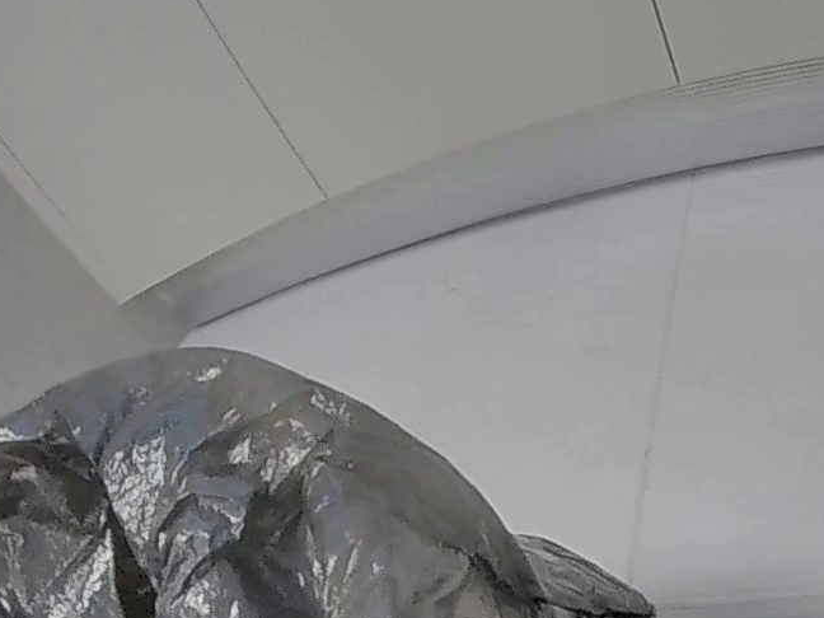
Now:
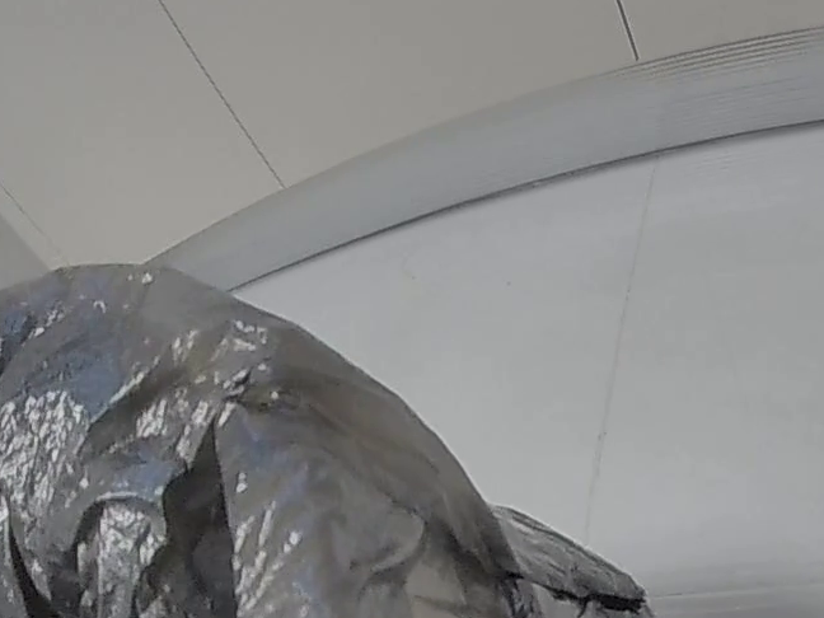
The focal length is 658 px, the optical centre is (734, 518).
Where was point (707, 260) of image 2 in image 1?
[744, 279]
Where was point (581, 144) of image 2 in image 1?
[620, 161]
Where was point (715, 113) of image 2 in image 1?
[751, 134]
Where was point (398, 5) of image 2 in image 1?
[446, 24]
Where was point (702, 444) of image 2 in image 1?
[740, 459]
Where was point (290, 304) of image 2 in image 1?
[332, 310]
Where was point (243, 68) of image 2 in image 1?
[291, 80]
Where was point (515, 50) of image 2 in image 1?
[559, 70]
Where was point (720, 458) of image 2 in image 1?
[757, 473]
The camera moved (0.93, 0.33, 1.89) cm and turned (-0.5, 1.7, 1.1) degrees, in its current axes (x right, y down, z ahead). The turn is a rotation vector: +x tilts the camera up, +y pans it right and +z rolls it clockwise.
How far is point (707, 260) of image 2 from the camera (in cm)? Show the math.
Same point in image 1: (744, 279)
Lens distortion: too large to triangulate
Depth ~ 46.6 cm
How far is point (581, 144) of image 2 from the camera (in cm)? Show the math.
Same point in image 1: (620, 161)
Lens distortion: too large to triangulate
Depth ~ 57.1 cm
